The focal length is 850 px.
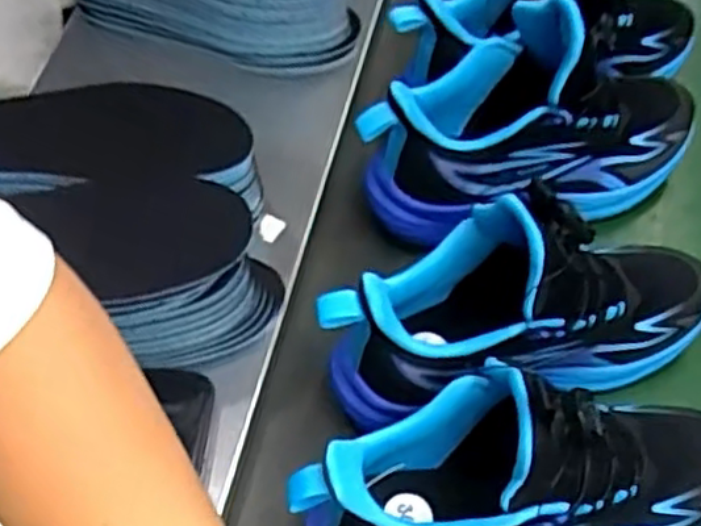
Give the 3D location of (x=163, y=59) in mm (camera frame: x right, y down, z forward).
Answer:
(-151, -161, 708)

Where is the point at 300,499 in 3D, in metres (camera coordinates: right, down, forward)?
(-0.023, 0.110, 0.386)

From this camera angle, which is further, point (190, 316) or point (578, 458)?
point (190, 316)

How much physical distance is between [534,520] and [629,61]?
0.399 meters

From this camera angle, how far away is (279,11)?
628 millimetres

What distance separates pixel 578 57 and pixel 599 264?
0.120 metres

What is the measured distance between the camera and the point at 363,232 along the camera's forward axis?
0.615m

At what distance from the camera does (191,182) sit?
47.6 centimetres

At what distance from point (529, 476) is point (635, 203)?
0.308m

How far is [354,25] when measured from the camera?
689 millimetres

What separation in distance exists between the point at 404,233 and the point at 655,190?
18.6 centimetres

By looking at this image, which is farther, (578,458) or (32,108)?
(32,108)

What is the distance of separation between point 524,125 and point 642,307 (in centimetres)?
13.0

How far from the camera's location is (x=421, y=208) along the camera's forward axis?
0.573 metres

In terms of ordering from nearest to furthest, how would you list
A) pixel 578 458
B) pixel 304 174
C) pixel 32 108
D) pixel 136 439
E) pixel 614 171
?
pixel 136 439 < pixel 578 458 < pixel 32 108 < pixel 614 171 < pixel 304 174

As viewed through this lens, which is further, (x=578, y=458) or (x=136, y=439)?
(x=578, y=458)

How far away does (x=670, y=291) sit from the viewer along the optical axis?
1.702ft

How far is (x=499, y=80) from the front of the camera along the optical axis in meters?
0.590

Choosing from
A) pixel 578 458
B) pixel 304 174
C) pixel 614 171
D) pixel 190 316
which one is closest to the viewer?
pixel 578 458

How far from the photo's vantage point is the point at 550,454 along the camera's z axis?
1.189 ft

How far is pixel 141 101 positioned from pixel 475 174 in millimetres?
211

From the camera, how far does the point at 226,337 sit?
19.54 inches

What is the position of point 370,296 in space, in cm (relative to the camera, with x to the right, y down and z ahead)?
(1.0, 1.8, 44.0)
